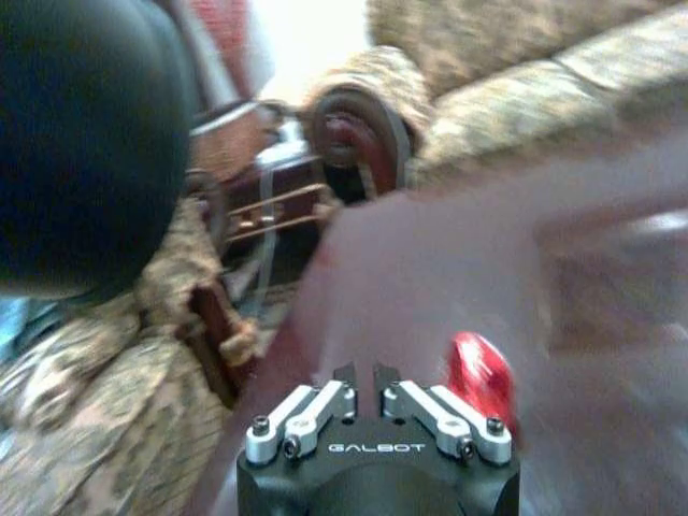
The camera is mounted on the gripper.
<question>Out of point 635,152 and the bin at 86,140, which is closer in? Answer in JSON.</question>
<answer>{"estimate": "bin at 86,140"}</answer>
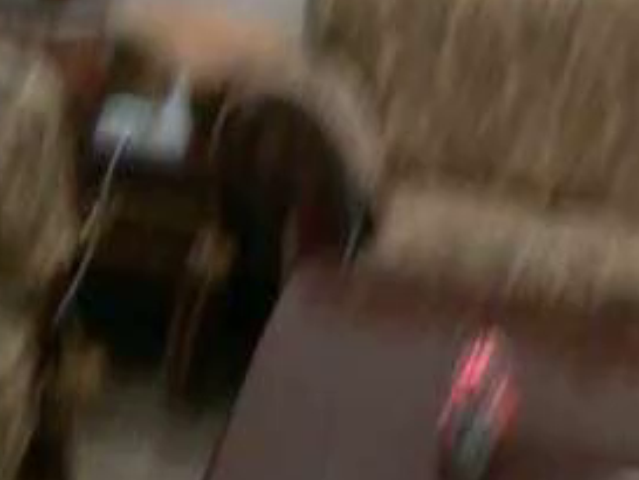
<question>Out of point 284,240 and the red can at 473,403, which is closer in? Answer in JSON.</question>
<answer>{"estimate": "red can at 473,403"}</answer>
